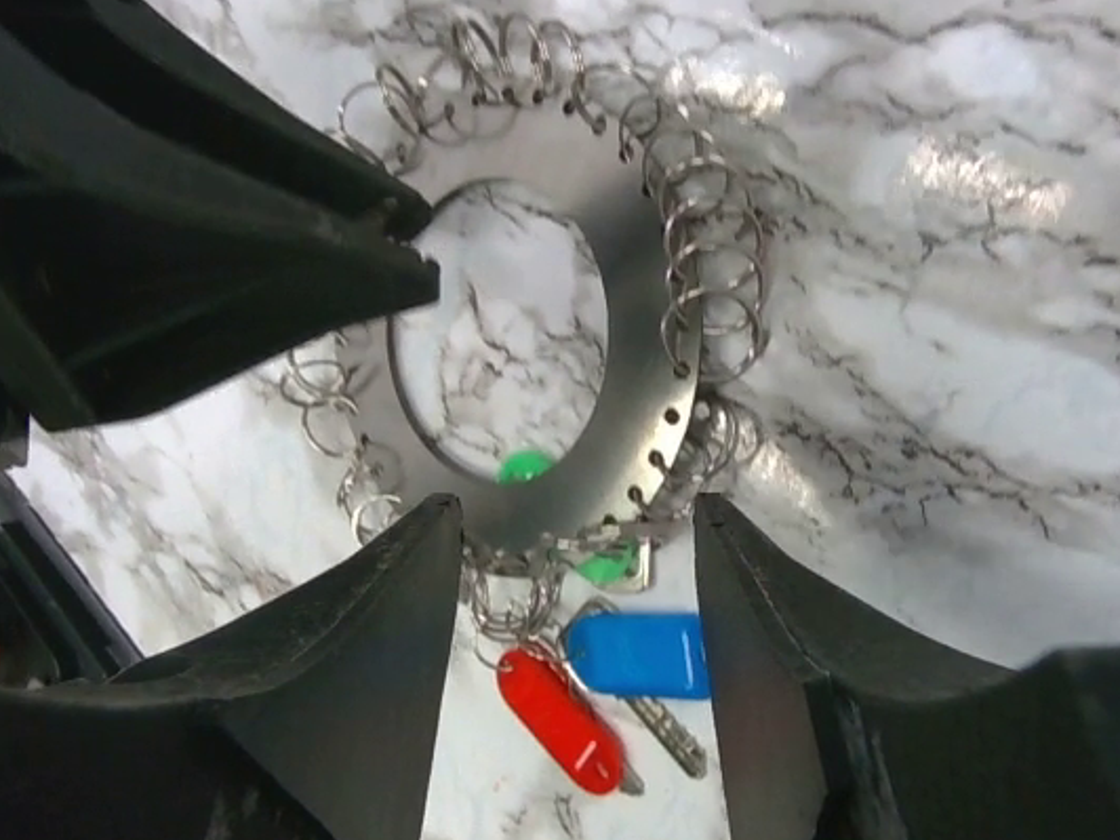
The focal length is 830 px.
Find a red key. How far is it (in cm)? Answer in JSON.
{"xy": [567, 727], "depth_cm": 23.1}
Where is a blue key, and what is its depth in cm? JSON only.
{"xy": [624, 653], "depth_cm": 21.8}
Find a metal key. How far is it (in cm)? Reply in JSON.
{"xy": [674, 737], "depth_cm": 21.6}
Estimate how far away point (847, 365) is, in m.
0.18
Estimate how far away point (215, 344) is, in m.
0.18
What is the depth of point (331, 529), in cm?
29.2
